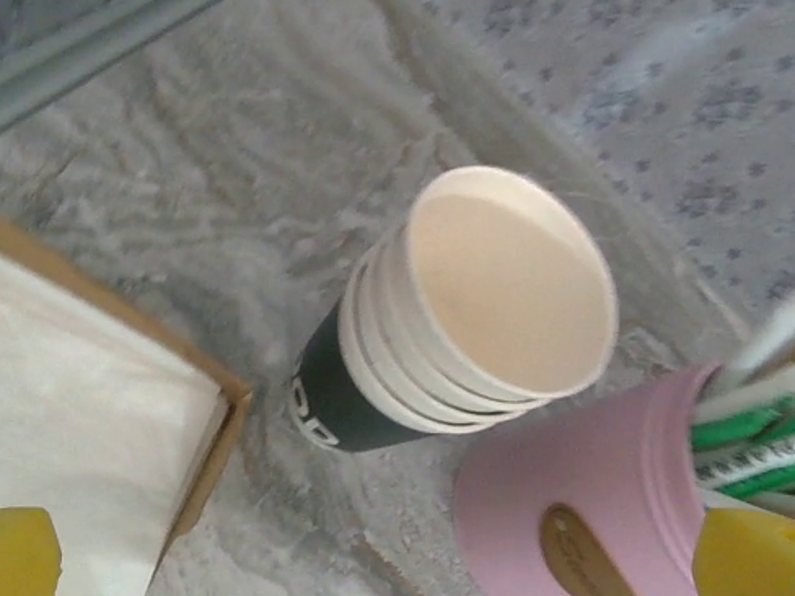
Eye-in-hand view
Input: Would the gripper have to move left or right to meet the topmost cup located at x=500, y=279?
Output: right
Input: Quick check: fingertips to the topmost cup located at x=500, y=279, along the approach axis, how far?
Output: 17.6 cm
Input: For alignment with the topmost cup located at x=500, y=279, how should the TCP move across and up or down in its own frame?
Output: 5.2 cm right and 3.4 cm down
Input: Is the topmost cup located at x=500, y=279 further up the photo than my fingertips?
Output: yes
